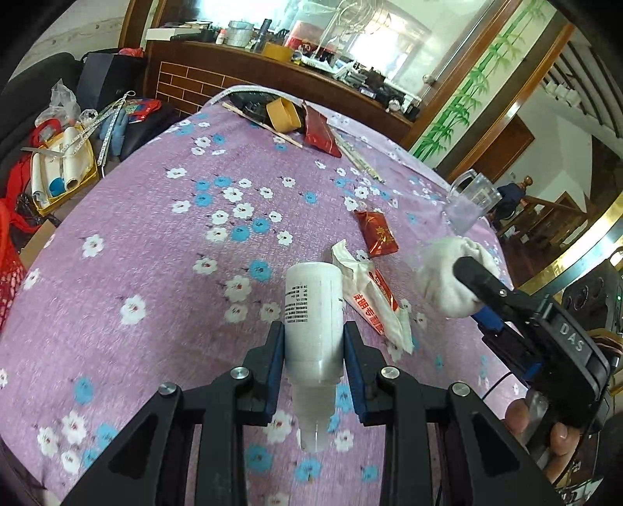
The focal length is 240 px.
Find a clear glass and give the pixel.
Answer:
(471, 202)

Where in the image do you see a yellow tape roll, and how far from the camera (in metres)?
(282,115), 0.358 metres

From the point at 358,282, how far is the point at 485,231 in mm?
650

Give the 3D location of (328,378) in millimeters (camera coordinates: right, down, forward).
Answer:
(8, 51, 101)

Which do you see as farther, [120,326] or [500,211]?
[500,211]

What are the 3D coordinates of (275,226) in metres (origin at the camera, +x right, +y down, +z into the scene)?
(-0.039, -0.045, 0.261)

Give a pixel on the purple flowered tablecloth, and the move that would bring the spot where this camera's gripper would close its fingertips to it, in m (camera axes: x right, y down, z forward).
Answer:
(155,241), offset (-0.144, -0.059, 0.057)

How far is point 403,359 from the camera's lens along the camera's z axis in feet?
0.768

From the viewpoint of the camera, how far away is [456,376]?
0.822ft

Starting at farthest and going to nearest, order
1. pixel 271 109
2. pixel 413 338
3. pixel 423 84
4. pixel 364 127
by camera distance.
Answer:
pixel 423 84 → pixel 364 127 → pixel 271 109 → pixel 413 338

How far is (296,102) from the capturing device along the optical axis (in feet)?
1.488

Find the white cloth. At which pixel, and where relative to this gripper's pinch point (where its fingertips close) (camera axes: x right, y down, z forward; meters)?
(447, 276), offset (0.093, -0.029, 0.013)

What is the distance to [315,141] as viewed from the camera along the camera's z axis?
1.292ft

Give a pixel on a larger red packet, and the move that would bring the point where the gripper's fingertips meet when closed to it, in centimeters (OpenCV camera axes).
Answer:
(321, 130), offset (2.1, -30.6, 28.5)

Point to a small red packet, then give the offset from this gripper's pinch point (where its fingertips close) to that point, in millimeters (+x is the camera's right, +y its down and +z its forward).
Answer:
[377, 233], offset (86, -79, 165)

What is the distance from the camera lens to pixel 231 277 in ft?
0.675

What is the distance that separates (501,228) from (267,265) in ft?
11.550

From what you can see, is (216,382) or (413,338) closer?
(216,382)

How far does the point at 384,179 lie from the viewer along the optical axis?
464 mm

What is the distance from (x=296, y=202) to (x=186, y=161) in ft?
0.520

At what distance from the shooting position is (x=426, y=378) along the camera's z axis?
23.0 centimetres

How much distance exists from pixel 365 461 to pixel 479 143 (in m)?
1.035

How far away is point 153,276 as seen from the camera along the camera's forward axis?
172 millimetres
